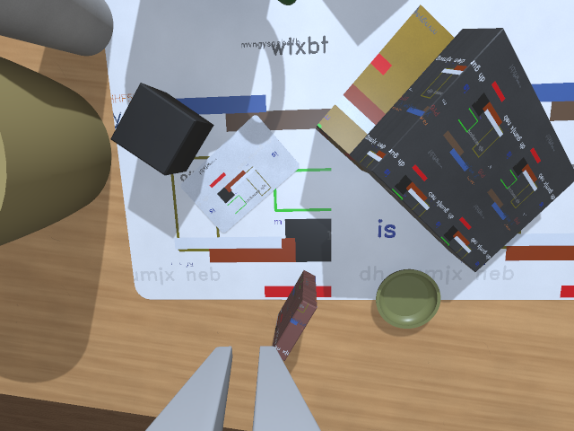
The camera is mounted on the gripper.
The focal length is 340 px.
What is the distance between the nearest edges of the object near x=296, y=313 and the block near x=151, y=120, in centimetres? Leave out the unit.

12.7

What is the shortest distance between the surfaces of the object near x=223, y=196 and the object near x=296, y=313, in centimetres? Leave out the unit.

6.7

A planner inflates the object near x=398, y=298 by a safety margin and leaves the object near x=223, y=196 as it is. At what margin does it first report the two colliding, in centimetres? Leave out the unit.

11.4

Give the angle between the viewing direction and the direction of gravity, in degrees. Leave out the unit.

12

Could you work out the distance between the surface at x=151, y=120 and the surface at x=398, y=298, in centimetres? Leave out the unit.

23.5

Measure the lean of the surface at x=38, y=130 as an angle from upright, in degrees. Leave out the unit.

2

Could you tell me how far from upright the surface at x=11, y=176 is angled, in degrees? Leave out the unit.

1

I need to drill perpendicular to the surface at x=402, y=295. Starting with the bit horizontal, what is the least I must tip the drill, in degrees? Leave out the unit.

90

